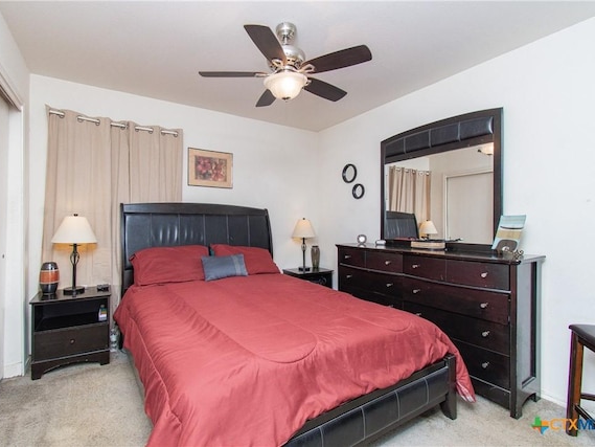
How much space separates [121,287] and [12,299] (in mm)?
850

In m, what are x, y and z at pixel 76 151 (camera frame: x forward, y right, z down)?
(3.01, -2.13, -0.70)

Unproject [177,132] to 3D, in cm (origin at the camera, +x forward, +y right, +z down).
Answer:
(356, -136, -102)

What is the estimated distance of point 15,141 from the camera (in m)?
2.54

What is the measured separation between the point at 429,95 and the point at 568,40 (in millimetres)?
1078

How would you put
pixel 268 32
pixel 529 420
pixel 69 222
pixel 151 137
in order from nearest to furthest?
pixel 268 32 → pixel 529 420 → pixel 69 222 → pixel 151 137

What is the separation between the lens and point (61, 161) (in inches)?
116

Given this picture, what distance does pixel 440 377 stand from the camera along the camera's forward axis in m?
1.95

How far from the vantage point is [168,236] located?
3.37 meters

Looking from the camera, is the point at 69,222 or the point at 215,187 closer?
the point at 69,222

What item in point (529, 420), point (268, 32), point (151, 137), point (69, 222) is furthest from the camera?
point (151, 137)

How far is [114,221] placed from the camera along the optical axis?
10.4ft

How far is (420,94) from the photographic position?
329 centimetres

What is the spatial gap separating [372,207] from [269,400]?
2914mm

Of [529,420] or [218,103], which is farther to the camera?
[218,103]

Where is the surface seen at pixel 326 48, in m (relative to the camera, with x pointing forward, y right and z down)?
(2.48, 0.22, -1.35)

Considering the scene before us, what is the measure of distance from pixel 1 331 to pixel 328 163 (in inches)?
153

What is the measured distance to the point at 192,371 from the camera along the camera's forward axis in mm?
1307

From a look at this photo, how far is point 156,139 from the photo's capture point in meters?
3.43

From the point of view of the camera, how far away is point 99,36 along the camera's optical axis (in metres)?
2.30

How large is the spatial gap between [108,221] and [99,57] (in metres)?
1.48

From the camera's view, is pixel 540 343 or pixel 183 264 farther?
pixel 183 264

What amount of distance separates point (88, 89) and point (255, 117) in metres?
1.84
